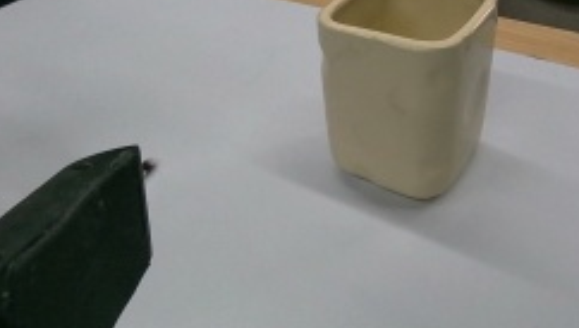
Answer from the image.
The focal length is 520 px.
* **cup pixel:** (407, 87)
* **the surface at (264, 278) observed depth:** 284 mm
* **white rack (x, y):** not visible
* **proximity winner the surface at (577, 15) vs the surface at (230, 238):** the surface at (230, 238)
